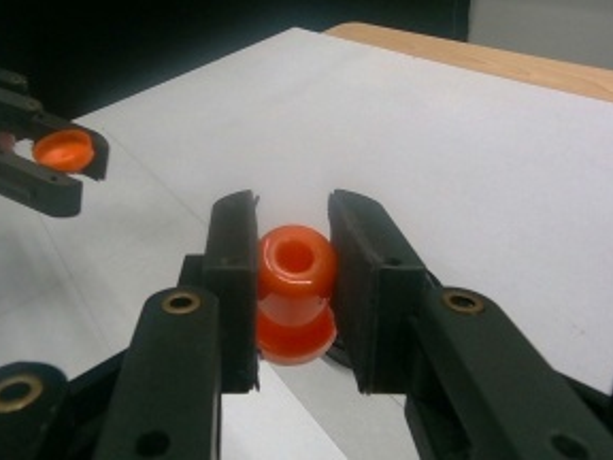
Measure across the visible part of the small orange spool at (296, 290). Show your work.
Physical size ≈ 2.9 cm
Edges: (296, 226), (296, 363)
Size in the image = 363 - 226 = 137 px
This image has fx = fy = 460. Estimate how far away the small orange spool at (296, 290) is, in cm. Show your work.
Depth = focal length × physical size / size in the image = 460 × 2.9 / 137 = 9.7 cm
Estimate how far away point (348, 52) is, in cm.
51.4
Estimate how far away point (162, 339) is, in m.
0.062
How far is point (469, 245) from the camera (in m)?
0.263
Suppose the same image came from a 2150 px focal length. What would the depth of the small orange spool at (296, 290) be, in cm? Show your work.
Depth = focal length × physical size / size in the image = 2150 × 2.9 / 137 = 45.5 cm
